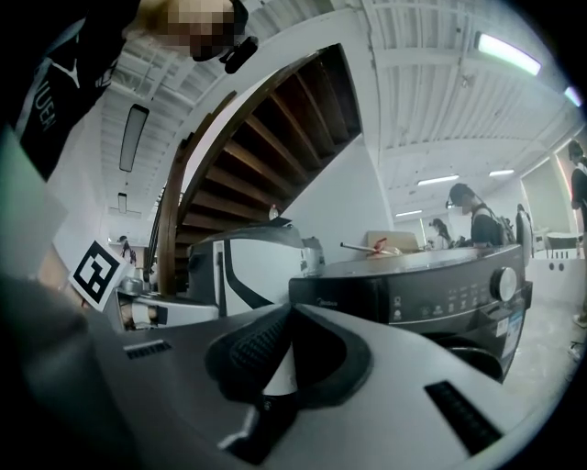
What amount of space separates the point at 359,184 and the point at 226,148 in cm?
160.3

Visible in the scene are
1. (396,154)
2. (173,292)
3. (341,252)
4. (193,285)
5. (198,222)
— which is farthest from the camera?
(396,154)

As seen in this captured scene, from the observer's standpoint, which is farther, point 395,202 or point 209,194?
point 395,202

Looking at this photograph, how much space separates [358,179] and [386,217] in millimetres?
625

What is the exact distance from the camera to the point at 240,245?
59.5 cm

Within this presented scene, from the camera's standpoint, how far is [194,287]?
0.663 meters

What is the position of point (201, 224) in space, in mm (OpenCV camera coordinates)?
(-1011, -120, 1329)

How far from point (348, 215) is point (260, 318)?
71.52 inches

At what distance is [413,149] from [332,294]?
3.317 meters

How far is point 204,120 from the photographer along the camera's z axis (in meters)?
1.054

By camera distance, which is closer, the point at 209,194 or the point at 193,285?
the point at 193,285

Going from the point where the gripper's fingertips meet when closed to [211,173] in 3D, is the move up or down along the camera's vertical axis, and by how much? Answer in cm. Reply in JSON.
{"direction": "up", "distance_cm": 59.9}

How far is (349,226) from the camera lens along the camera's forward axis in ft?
5.583

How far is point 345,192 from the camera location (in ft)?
5.756

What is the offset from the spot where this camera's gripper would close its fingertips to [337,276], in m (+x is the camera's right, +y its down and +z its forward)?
(0.095, 0.033, 0.171)

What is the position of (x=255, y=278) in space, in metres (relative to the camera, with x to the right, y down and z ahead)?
(-0.167, 0.183, 0.561)

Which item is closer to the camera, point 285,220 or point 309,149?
point 285,220

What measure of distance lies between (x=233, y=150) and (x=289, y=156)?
2.138ft

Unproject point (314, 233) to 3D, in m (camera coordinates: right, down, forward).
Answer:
(0.261, -0.026, 1.865)

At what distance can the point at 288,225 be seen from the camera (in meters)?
0.811

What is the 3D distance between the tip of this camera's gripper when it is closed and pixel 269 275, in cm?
48.4

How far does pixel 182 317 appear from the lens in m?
0.119

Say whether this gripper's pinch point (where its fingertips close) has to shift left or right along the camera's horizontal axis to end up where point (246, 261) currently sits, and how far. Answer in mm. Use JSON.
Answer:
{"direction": "left", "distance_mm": 205}

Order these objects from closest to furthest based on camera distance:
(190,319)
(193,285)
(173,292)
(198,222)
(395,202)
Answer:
(190,319)
(193,285)
(173,292)
(198,222)
(395,202)

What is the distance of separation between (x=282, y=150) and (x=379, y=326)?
5.182ft

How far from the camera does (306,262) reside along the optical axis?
0.822 meters

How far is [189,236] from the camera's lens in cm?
135.2
